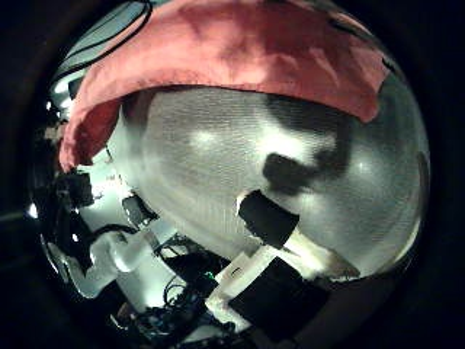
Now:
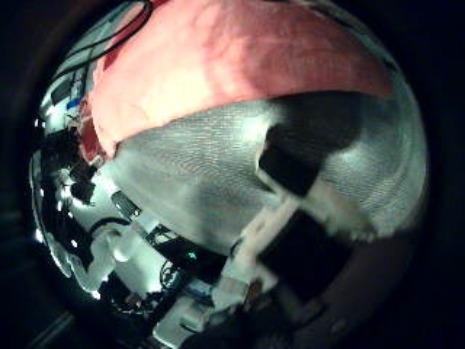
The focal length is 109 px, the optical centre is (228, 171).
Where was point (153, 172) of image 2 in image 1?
[207, 152]
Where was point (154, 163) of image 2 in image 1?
[217, 136]
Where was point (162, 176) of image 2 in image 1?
[225, 157]
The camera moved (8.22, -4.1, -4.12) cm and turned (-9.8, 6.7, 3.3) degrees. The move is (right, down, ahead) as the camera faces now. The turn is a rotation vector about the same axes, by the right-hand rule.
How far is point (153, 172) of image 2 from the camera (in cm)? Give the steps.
In image 1: (207, 152)
Lens distortion: too large to triangulate
Estimated depth ~ 15.4 cm
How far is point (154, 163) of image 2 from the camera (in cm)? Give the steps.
In image 1: (217, 136)
Lens distortion: too large to triangulate
Estimated depth ~ 14.1 cm
